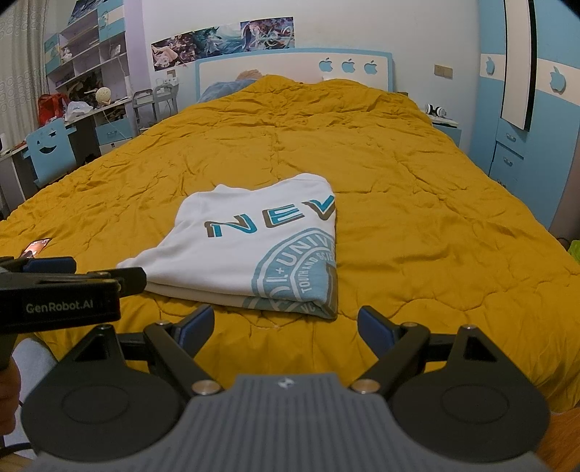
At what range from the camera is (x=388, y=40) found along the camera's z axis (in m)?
1.49

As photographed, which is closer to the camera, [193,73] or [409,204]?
[409,204]

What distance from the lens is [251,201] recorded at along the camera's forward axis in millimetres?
483

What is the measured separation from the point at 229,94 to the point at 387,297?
1.71 m

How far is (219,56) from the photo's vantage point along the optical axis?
5.838 ft

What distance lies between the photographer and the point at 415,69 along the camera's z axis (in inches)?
62.14

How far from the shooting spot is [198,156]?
2.621 feet

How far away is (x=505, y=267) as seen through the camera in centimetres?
29.6

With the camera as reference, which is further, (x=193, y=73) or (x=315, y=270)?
(x=193, y=73)

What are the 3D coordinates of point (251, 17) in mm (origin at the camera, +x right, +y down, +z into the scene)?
(-286, -1787, 1558)

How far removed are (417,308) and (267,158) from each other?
2.032 ft

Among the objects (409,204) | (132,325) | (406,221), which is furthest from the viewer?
(409,204)

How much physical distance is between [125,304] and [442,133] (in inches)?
50.01

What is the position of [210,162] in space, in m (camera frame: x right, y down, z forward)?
(-0.228, -0.242, 0.749)

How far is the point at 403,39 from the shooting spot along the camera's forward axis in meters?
1.46

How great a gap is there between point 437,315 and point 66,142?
95.43 inches

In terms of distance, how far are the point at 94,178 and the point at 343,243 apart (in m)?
0.85

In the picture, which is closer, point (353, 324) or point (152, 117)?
point (353, 324)

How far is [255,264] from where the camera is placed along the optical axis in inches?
11.59

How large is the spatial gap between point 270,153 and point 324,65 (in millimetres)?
1429

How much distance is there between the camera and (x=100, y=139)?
6.174 ft

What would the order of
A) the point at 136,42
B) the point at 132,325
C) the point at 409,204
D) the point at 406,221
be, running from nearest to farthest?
the point at 132,325 → the point at 406,221 → the point at 409,204 → the point at 136,42

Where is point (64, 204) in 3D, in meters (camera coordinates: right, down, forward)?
(-0.660, -0.120, 0.593)
